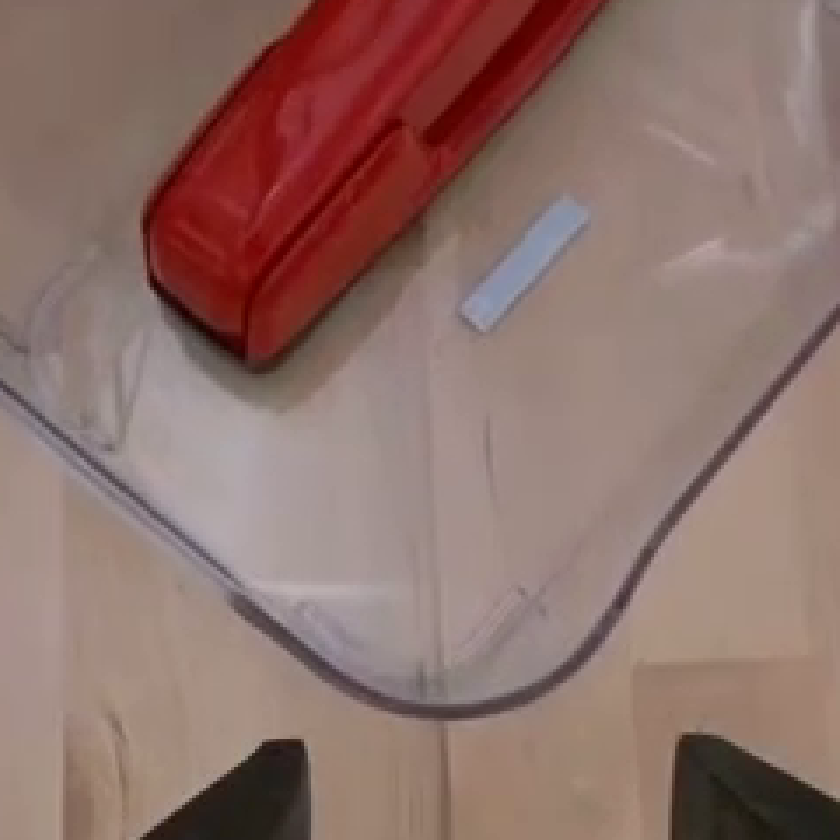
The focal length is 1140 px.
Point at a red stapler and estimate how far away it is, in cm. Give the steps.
Location: (376, 96)
Opposite edges: (295, 27), (454, 174)
Size in pixels = √((454 − 295)² + (174 − 27)²) = 217 px
Physical size ≈ 5.0 cm
Distance from the camera = focal length × physical size ÷ size in pixels = 1140 × 5.0 ÷ 217 = 26.3 cm
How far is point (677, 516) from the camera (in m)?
0.287
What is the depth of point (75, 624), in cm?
27.9
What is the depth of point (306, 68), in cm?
24.6
